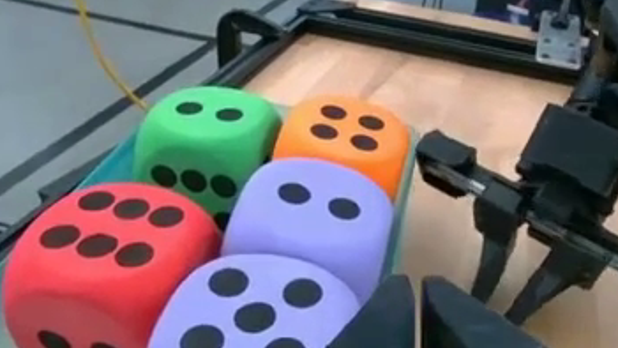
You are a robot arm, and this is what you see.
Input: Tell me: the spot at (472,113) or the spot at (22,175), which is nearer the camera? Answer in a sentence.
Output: Of the spot at (472,113) and the spot at (22,175), the lower depth value goes to the spot at (472,113).
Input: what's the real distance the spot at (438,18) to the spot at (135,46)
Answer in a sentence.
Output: Going straight from the spot at (438,18) to the spot at (135,46) covers 2.17 m.
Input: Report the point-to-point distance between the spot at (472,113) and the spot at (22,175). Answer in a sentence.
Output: The segment joining the spot at (472,113) and the spot at (22,175) has a length of 1.69 m.
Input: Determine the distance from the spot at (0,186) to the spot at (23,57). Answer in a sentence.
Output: From the spot at (0,186) to the spot at (23,57) it is 0.95 m.
